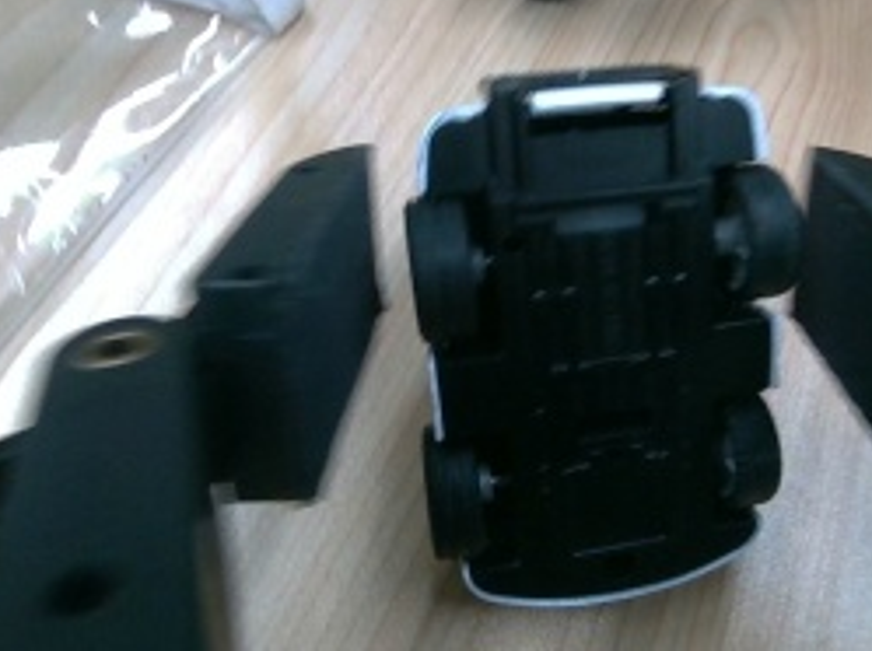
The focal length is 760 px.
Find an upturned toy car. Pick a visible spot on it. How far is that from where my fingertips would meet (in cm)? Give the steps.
Where the fingertips would meet: at (576, 198), depth ≈ 10.8 cm
Upturned toy car: at (593, 355), depth ≈ 9.2 cm
Ahead = object depth - fingertip depth = 9.2 - 10.8 = -1.6 cm
Right of the fingertips ≈ 0.1 cm
Down from the fingertips ≈ 2.0 cm
Straight-line distance = √(ahead² + right² + down²) = √((-1.6)² + 0.1² + 2.0²) = 2.6 cm
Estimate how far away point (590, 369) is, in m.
0.09
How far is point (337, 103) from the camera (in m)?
0.15
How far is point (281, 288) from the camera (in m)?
0.07
